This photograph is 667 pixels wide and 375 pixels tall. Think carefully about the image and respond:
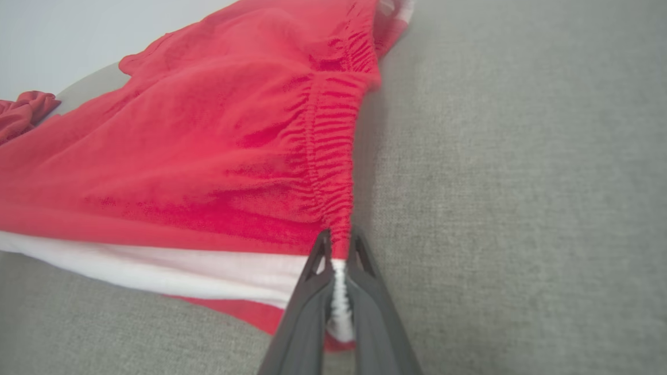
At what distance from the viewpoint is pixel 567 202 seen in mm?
90

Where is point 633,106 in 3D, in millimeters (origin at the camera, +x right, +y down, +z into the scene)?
(115, -32, 104)

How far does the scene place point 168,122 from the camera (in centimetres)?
15.6

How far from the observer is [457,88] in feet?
0.456

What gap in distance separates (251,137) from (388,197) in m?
0.070

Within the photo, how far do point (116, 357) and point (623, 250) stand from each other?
0.186 m

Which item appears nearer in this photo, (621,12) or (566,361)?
(566,361)

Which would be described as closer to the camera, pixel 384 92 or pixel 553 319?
pixel 553 319

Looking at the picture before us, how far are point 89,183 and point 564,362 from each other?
0.225m

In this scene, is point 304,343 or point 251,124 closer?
point 304,343

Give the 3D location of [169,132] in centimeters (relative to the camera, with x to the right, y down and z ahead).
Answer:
(-8.9, -3.0, 15.6)

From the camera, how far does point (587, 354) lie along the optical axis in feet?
0.219

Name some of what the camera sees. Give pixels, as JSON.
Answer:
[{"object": "gathered elastic waistband", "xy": [337, 234]}]

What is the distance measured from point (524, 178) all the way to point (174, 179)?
0.149 meters

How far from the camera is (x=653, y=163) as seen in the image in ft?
0.293

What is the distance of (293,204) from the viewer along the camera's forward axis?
11.6 centimetres

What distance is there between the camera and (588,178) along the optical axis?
9.3 centimetres

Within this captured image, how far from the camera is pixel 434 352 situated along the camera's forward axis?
78 millimetres
